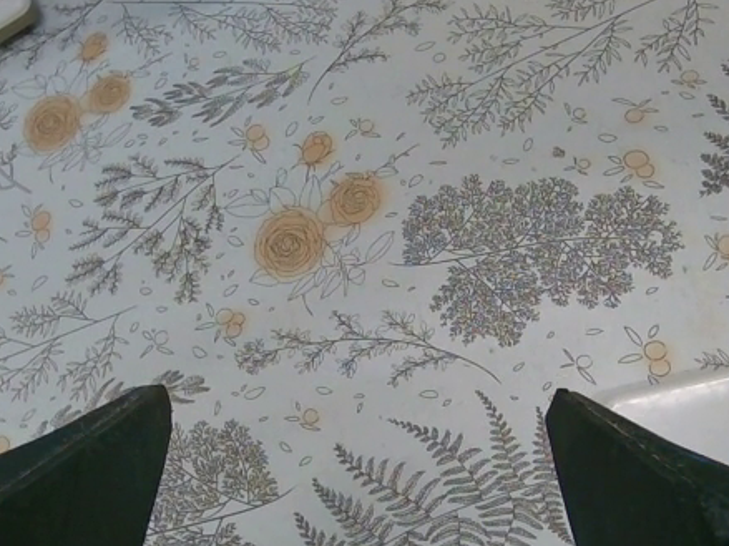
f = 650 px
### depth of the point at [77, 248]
It's 37.5 centimeters away.

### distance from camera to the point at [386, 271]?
It's roughly 33.1 centimeters from the lens.

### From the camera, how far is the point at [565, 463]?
The camera is 13.8 centimeters from the point at [565, 463].

